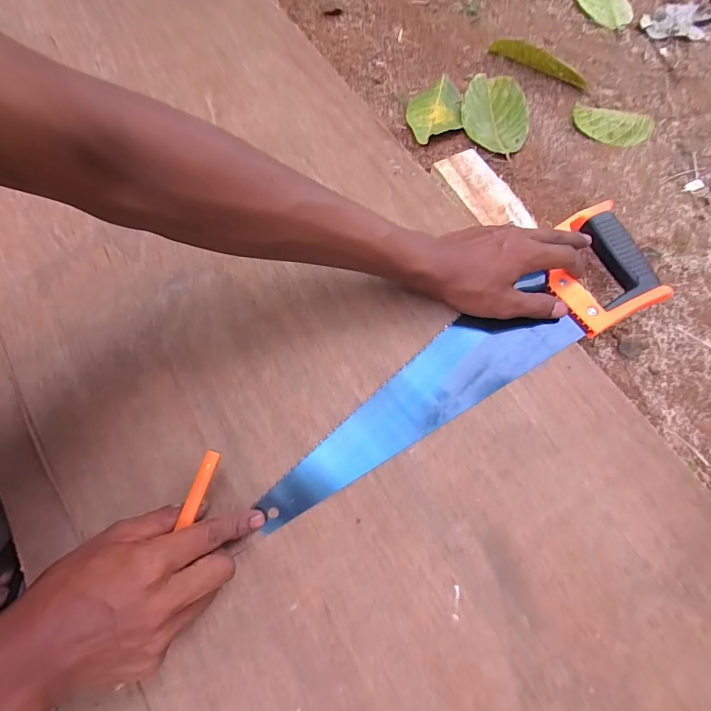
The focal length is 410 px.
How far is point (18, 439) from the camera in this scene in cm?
35.5

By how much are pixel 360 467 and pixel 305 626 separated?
0.119 m

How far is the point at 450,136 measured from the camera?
0.557m

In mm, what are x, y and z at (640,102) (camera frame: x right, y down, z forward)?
(427, -380, 608)

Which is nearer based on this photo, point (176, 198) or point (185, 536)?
point (176, 198)

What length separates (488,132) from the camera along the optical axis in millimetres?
558

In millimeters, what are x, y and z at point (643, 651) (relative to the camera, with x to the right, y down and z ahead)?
(202, 207, 284)

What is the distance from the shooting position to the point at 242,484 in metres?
0.333

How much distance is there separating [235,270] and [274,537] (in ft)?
0.821

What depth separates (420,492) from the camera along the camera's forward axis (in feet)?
1.072

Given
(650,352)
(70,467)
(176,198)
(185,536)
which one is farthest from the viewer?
(650,352)

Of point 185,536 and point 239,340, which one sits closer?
point 185,536

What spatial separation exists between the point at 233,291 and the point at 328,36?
53.1 centimetres

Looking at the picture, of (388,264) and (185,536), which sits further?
(388,264)

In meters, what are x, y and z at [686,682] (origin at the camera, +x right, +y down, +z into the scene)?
(0.226, 0.223, 0.277)

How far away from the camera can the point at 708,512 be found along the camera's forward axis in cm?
31.7

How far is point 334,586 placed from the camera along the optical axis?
0.305 metres

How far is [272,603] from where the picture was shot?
0.992 ft

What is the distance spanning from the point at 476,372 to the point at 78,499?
355 millimetres

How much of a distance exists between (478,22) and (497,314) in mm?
616

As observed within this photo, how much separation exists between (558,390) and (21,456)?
47.1cm

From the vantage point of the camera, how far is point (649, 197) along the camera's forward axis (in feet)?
1.732

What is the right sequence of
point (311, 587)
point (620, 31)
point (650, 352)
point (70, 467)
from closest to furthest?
point (311, 587), point (70, 467), point (650, 352), point (620, 31)
